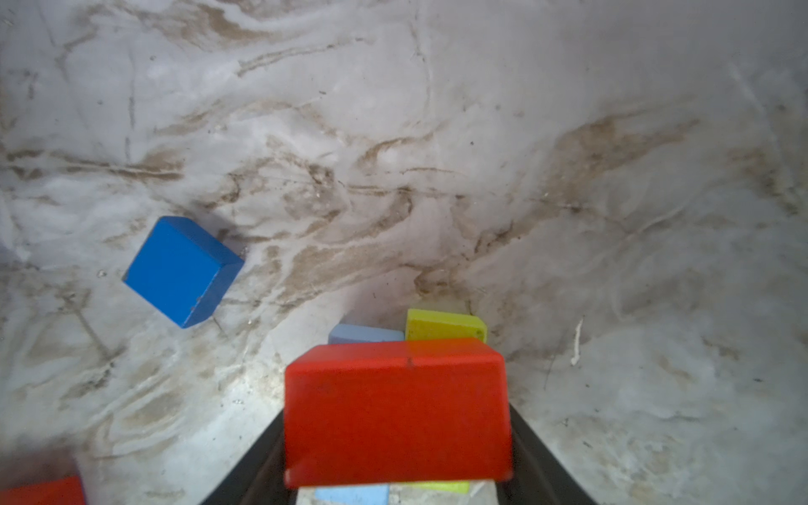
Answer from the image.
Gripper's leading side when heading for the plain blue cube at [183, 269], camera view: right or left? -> Left
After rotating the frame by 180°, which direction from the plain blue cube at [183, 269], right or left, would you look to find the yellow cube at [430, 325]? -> Left
